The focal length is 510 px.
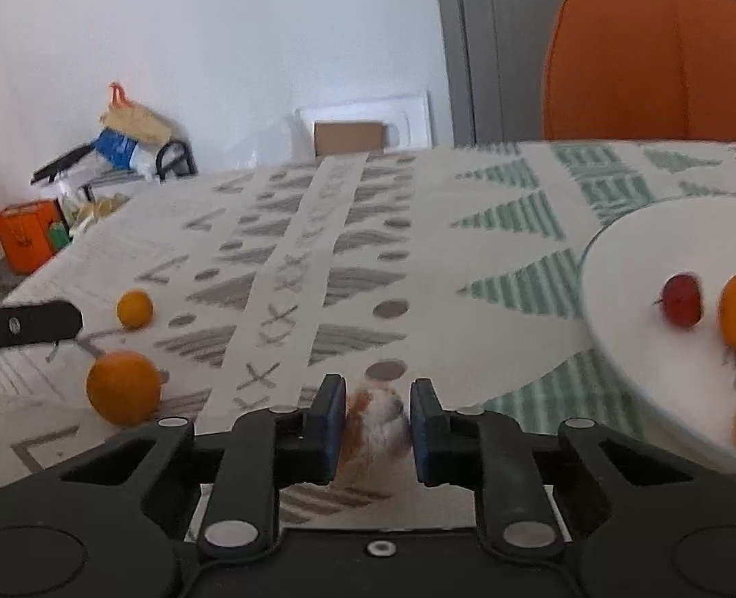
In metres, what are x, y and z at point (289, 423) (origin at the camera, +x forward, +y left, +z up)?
(0.100, 0.016, -0.025)

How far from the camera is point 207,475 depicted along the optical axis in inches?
3.52

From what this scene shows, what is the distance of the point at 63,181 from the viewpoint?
174.7 centimetres

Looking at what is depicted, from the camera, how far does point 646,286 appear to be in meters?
0.225

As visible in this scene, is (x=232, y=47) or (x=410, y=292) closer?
(x=410, y=292)

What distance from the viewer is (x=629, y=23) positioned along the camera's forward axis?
590 millimetres

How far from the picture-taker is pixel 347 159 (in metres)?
0.502

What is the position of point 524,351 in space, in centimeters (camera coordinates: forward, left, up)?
(23.2, -7.4, -2.5)

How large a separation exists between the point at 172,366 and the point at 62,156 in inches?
87.99

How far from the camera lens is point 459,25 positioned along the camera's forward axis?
4.697ft

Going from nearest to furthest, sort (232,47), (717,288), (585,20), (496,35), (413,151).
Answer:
(717,288) → (413,151) → (585,20) → (496,35) → (232,47)

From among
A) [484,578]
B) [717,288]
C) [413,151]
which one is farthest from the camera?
[413,151]

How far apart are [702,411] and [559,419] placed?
0.204 feet

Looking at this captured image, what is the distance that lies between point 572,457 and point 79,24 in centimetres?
225.7

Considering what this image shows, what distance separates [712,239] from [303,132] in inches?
62.94

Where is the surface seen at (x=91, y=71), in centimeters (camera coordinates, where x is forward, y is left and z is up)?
(172.1, 114.9, 91.4)

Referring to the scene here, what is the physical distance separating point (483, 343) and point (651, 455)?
0.551 feet

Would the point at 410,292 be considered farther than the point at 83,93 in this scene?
No

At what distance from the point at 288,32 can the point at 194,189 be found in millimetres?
1300

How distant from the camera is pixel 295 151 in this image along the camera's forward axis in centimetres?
161.4

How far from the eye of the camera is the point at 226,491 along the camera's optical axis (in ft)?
0.225

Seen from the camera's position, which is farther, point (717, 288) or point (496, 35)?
point (496, 35)

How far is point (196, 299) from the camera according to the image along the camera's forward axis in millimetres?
314
